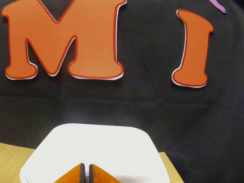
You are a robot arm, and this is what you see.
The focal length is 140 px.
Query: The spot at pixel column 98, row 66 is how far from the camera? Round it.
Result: 33 cm
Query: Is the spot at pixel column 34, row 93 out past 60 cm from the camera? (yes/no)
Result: no
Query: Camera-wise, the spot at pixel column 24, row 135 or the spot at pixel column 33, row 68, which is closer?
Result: the spot at pixel column 33, row 68
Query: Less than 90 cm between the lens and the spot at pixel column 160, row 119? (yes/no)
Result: yes
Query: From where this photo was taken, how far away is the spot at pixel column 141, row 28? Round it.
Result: 31 cm
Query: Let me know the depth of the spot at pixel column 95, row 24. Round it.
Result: 28 cm
